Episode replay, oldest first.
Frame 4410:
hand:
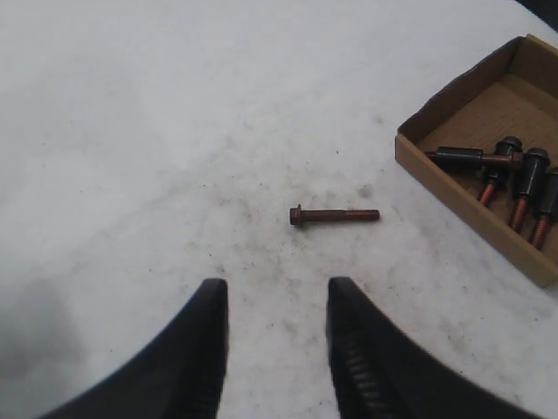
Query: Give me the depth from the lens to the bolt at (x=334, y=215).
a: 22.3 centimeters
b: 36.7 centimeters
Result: b
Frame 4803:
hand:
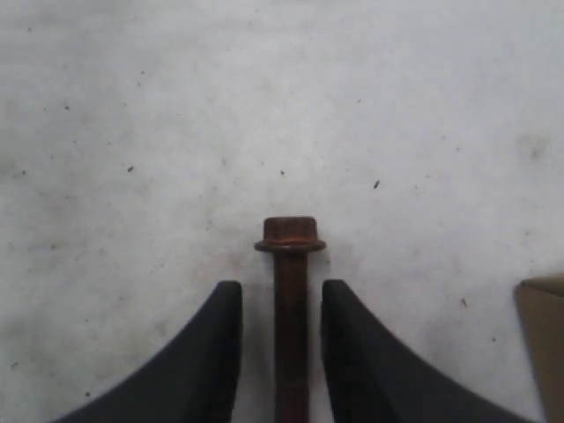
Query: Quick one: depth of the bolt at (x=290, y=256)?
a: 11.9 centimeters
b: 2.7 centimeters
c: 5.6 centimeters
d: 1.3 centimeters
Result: a
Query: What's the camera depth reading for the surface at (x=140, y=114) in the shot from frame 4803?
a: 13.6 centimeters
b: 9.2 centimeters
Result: a
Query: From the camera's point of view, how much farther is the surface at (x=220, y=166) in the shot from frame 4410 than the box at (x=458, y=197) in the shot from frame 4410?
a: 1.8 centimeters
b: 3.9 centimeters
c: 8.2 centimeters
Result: c
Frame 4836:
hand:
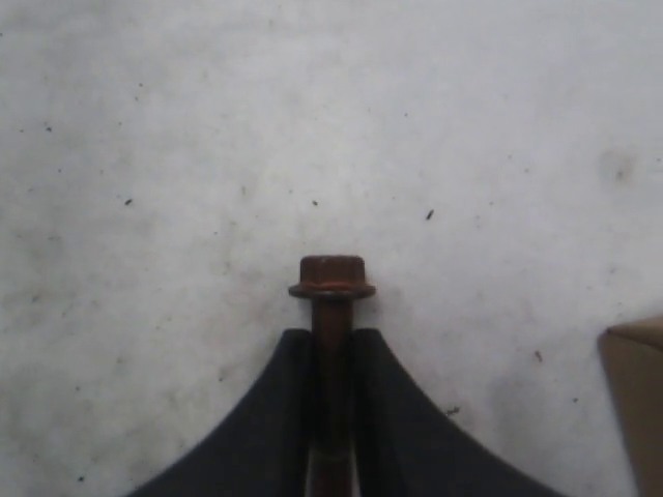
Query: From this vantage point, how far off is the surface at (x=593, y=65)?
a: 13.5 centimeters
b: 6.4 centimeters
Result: a
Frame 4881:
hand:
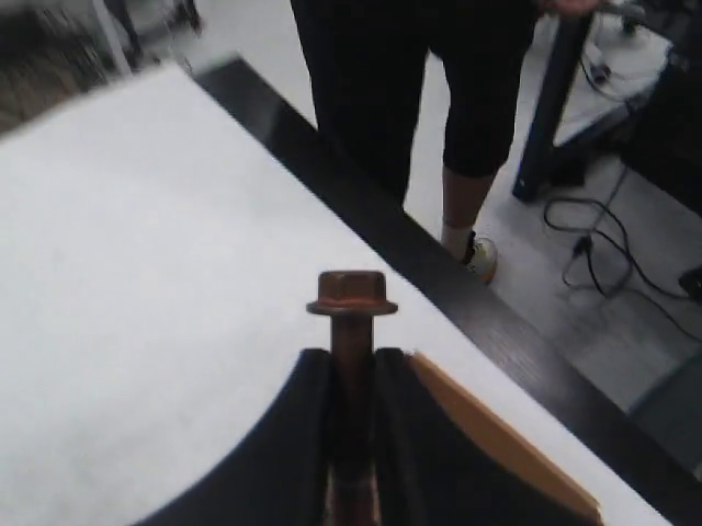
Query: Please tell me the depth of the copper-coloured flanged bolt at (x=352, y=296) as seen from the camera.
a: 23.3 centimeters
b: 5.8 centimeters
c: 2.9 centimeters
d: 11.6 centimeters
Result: d
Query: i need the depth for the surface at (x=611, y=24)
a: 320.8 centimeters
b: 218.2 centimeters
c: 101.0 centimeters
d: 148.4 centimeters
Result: b
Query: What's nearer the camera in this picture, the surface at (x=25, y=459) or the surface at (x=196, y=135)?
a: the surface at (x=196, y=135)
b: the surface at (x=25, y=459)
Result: b
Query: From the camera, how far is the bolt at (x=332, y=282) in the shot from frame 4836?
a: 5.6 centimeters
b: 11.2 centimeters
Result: b
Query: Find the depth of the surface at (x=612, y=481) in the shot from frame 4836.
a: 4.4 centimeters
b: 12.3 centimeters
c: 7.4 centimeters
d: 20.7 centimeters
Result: b
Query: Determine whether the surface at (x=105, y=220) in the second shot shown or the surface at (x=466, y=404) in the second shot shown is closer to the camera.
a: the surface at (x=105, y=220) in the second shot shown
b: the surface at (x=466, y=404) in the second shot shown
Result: b
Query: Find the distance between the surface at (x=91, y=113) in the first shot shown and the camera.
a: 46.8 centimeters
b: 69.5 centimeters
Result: a
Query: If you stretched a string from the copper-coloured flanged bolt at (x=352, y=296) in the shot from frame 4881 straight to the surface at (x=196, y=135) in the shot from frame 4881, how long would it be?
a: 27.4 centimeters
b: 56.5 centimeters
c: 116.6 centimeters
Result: b
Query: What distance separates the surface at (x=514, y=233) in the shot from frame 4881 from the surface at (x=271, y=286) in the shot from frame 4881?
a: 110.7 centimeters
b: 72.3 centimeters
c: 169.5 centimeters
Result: a
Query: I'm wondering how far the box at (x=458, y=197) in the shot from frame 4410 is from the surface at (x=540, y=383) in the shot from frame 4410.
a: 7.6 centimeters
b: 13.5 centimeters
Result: b
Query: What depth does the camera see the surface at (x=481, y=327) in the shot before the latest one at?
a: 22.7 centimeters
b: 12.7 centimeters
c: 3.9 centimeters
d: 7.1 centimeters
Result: b
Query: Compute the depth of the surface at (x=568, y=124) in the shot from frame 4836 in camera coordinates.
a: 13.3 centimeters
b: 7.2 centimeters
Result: a
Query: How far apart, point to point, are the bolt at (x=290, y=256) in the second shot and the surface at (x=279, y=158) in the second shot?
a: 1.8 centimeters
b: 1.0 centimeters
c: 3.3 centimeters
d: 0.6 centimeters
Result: c
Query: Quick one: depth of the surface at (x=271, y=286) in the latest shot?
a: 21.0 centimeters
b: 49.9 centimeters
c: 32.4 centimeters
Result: b
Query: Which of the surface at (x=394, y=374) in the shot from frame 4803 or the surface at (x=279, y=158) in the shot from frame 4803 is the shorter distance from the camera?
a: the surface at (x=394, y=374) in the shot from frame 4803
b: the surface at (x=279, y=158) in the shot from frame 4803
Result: a
